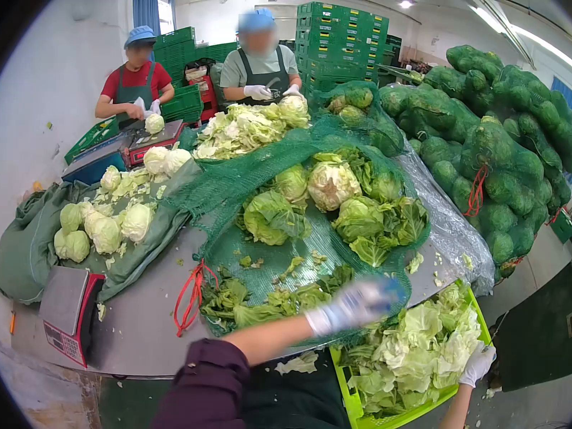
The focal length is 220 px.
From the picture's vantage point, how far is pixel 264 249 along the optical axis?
24.62 inches

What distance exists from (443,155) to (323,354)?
3.192 ft

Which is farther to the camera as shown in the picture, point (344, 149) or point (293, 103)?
point (293, 103)

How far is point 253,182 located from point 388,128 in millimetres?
692

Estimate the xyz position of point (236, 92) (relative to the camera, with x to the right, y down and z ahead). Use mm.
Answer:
(-288, -691, 1088)

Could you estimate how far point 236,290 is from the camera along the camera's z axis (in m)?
0.535

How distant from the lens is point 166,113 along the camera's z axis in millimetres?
1799

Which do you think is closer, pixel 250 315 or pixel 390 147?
pixel 250 315

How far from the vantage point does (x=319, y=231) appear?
2.210 ft

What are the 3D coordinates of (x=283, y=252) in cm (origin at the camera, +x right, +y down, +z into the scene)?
(-0.6, 11.0, 62.8)

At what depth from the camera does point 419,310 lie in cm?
46.7

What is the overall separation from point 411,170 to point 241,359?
1.041m

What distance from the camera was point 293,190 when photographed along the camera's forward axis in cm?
70.7

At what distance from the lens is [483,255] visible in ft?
1.871

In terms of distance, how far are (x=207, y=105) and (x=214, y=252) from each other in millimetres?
2763

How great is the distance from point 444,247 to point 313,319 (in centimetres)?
58.2

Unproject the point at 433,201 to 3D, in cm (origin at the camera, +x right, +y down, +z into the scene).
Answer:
(62.8, -6.2, 78.2)

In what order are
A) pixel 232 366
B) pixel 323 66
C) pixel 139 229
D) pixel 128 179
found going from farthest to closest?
pixel 323 66
pixel 128 179
pixel 139 229
pixel 232 366

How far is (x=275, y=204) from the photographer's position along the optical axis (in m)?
0.583

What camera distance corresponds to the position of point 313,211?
2.426 ft

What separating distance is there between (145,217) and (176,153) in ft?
1.027

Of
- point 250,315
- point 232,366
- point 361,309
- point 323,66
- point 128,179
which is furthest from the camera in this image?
point 323,66

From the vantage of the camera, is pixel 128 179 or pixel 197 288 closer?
pixel 197 288
